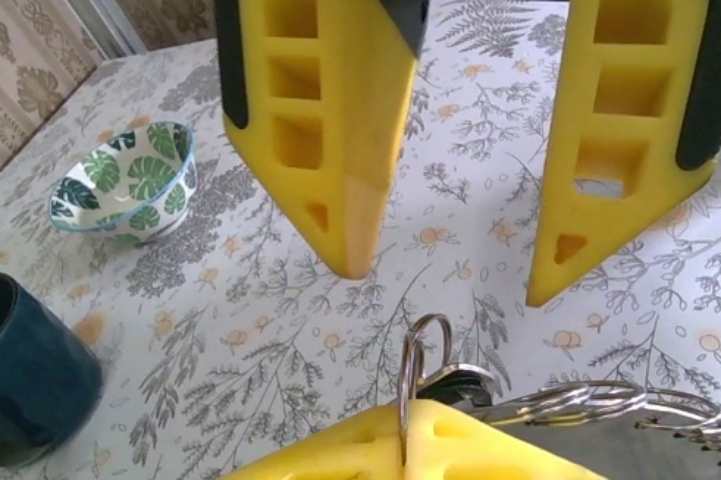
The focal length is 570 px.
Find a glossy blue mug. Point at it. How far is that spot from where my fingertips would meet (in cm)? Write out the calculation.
Where the fingertips would meet: at (406, 433), depth ≈ 9.4 cm
Glossy blue mug: at (11, 380), depth ≈ 30.3 cm
Ahead = object depth − fingertip depth = 30.3 − 9.4 = 20.9 cm
Right of the fingertips ≈ -20.8 cm
Down from the fingertips ≈ 5.0 cm
Total distance = √(ahead² + right² + down²) = √(20.9² + (-20.8)² + 5.0²) = 29.9 cm
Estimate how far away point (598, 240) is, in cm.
9.6
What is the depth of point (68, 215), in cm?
44.0
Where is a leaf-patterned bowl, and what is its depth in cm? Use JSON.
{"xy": [128, 193], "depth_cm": 49.1}
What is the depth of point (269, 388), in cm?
33.0
